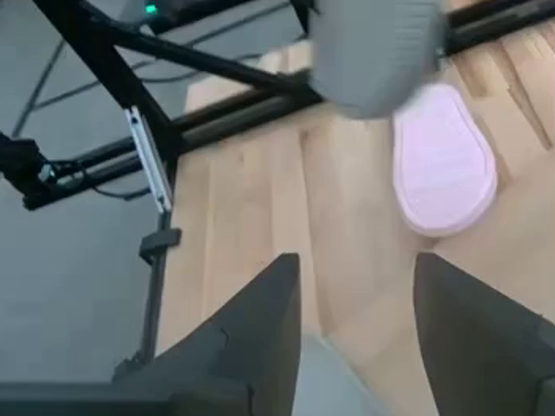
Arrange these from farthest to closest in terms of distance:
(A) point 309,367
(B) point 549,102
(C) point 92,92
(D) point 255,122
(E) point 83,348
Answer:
(C) point 92,92
(E) point 83,348
(D) point 255,122
(B) point 549,102
(A) point 309,367

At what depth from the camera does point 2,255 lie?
2494mm

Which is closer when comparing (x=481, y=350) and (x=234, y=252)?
(x=481, y=350)

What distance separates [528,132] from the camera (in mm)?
562

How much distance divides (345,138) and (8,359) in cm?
185.8

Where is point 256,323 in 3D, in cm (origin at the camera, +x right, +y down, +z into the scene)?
(-0.3, 1.6, 7.4)

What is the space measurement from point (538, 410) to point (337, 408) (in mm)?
362

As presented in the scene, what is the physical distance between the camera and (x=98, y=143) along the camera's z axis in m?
2.851

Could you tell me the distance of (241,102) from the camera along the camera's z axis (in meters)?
0.807

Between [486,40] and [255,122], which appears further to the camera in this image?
[255,122]

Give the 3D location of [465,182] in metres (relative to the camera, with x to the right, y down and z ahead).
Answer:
(0.179, -0.024, 0.476)

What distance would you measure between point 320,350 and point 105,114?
2.858m

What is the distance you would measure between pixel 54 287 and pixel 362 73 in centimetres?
218.1

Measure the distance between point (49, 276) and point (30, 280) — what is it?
10.1 cm

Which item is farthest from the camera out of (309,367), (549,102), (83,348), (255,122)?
(83,348)

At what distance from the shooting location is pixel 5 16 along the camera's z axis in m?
5.096

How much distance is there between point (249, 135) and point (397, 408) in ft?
1.625

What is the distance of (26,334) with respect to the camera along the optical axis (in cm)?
207.6

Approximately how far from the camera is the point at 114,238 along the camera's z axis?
7.313 ft

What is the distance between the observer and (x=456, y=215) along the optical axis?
46.2 centimetres

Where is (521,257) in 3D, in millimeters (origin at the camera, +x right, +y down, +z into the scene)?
(211, 42, 431)

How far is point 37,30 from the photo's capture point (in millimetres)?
4446

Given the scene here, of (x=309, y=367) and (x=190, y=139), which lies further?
(x=190, y=139)
